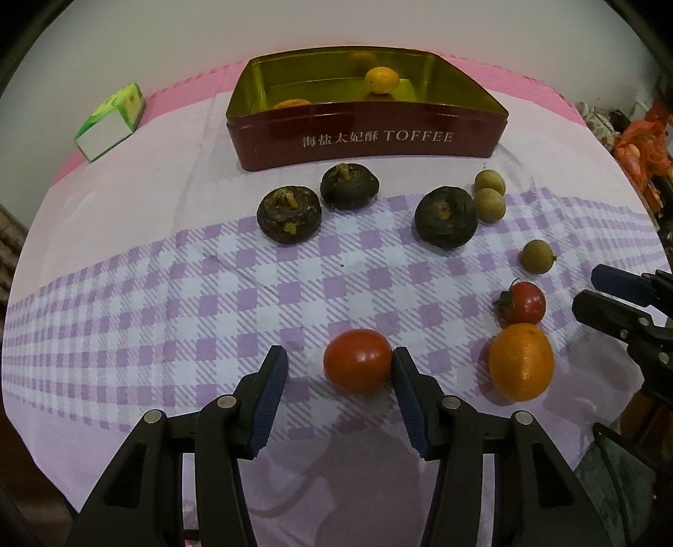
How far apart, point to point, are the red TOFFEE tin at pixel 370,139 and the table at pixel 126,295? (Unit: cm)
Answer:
21.4
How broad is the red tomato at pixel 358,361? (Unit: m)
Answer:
0.029
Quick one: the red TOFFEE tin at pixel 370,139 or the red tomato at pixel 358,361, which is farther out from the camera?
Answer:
red TOFFEE tin
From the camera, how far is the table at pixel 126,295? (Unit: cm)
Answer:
14.2
